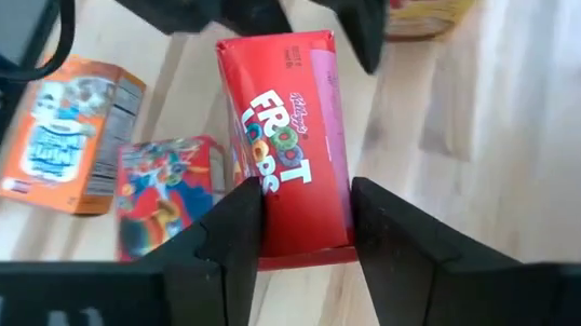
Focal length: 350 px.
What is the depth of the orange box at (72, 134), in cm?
27.2
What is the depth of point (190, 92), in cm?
31.7
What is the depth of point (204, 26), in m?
0.156
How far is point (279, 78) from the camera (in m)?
0.104
